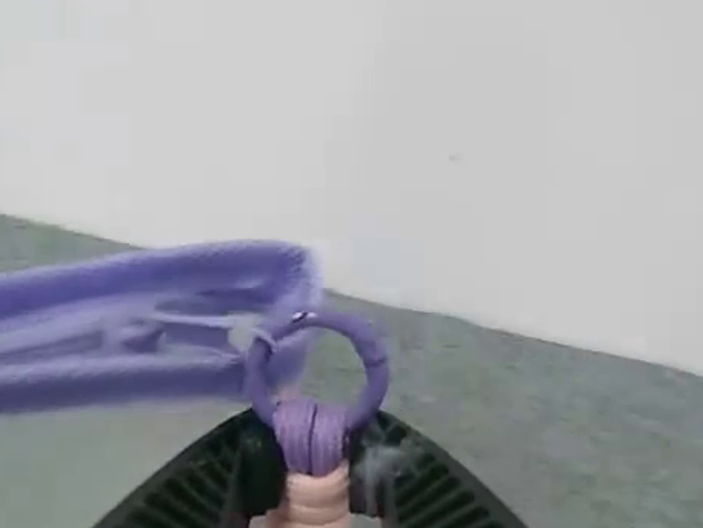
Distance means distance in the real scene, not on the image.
Query: Please give distance of pixel (511, 405) from pixel (420, 319). Roughly is fine.
Result: 103 mm
Query: How far is it from pixel (654, 302) over to pixel (488, 88)? Roughly is fine.
Result: 217 mm
Query: What is the true 3D distance from pixel (249, 66) to pixel (346, 242)? Roughly is fine.
Result: 144 mm
